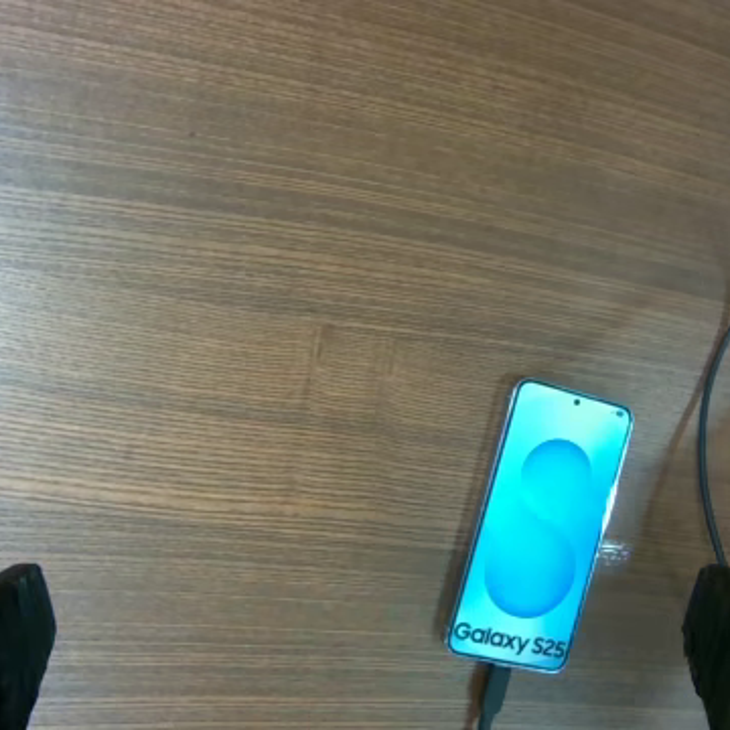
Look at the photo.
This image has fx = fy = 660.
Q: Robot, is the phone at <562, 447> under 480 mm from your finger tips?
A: Yep
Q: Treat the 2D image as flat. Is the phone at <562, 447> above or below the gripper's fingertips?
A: Above
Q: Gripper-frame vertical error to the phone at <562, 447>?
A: Down by 115 mm
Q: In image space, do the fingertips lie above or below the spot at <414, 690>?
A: Above
